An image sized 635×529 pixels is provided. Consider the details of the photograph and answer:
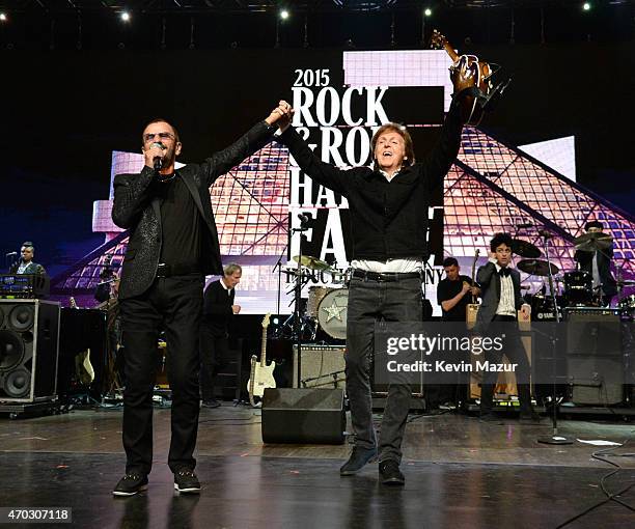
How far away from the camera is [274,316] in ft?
30.9

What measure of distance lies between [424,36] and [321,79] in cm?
165

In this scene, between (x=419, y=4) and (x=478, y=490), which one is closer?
(x=478, y=490)

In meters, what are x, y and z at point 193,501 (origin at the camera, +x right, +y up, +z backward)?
(-0.49, -0.93, -2.74)

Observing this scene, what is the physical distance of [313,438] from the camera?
4918 mm

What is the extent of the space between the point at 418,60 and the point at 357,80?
0.94 meters

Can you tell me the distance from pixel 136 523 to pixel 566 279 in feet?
22.5

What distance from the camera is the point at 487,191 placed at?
10.0m

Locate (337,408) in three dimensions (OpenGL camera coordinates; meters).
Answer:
(0.14, -1.02, -4.94)

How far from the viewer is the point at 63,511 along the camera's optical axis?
245 cm

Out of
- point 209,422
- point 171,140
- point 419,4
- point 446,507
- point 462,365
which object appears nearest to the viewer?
point 446,507

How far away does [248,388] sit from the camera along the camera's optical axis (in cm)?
930

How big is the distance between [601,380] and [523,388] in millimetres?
989

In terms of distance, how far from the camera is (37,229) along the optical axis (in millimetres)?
10352

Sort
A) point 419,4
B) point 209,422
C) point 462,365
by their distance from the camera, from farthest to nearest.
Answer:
point 419,4 → point 462,365 → point 209,422

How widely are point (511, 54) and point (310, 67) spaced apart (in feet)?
9.48

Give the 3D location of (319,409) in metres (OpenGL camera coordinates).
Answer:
(0.01, -1.03, -4.96)

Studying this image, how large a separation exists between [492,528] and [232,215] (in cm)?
820

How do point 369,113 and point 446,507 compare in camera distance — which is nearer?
point 446,507

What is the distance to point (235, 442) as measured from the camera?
517 cm

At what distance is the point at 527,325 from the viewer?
25.7 feet

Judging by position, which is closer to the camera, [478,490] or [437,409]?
[478,490]

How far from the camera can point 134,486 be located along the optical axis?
288 centimetres
